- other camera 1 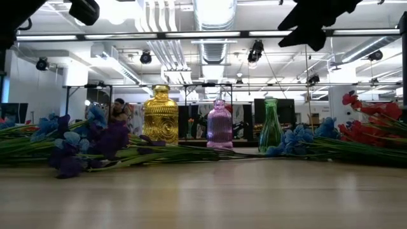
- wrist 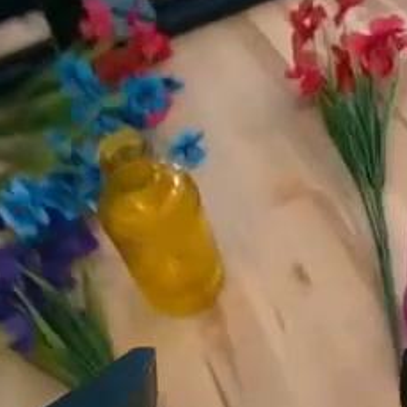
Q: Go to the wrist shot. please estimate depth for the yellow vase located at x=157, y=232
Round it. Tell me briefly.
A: I'd estimate 35 cm.
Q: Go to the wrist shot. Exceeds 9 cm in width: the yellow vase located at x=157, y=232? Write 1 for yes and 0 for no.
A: 0
